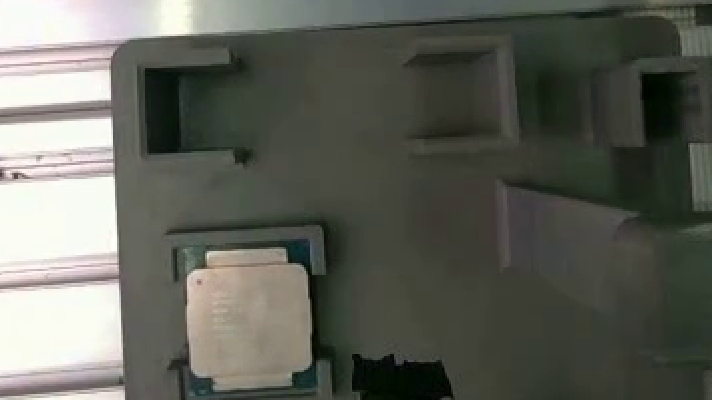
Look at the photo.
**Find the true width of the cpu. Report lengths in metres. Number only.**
0.043

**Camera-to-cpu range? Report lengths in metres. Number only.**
0.275

